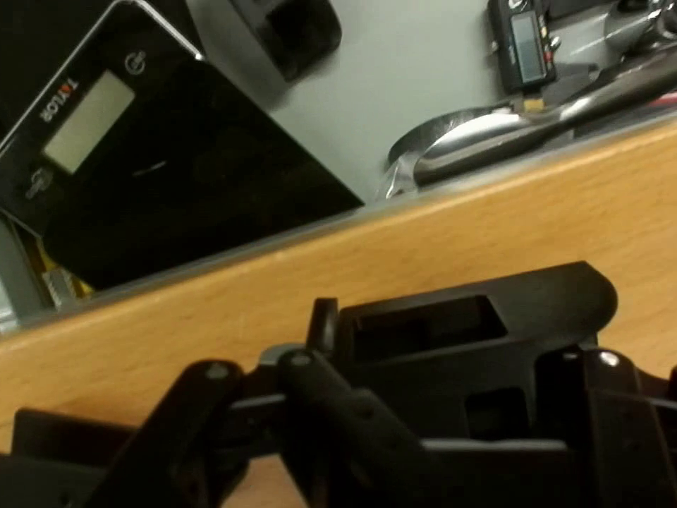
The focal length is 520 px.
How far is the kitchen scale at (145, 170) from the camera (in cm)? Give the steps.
Real size ≈ 14.8 cm
Edges: (78, 276), (244, 95)
Apparent size = √((244 - 78)² + (276 - 95)²) = 246 px
Depth = focal length · real size / apparent size = 520 · 14.8 / 246 = 31.3 cm
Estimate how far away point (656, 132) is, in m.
0.203
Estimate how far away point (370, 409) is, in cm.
9.6
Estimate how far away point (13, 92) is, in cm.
30.9
